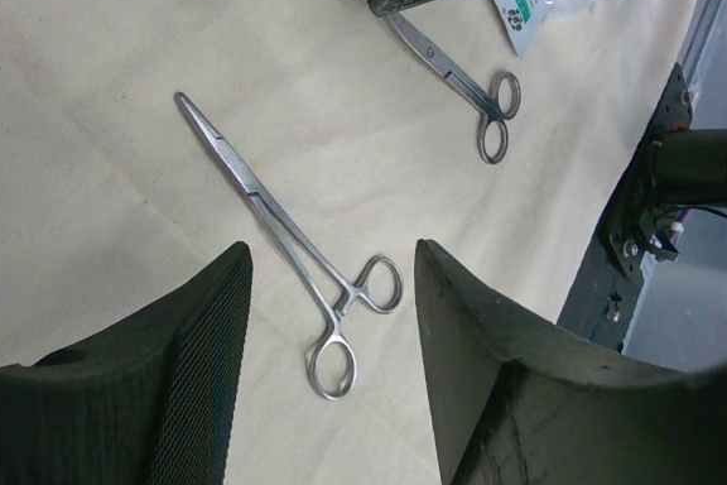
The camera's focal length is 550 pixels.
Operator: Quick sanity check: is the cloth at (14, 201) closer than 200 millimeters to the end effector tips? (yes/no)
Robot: Yes
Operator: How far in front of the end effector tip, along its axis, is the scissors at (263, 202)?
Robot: 44 millimeters
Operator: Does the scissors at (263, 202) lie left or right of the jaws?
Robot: Left
